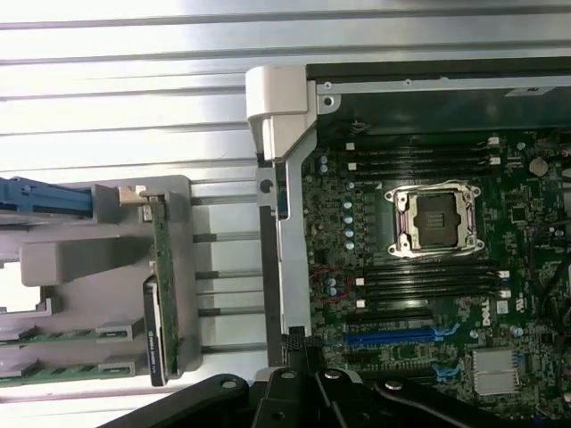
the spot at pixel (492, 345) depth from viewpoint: 36.3 cm
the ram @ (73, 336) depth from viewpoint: 34.7 cm
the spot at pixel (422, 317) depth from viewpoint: 36.0 cm
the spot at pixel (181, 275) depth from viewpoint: 37.0 cm
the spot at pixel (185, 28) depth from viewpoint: 38.2 cm
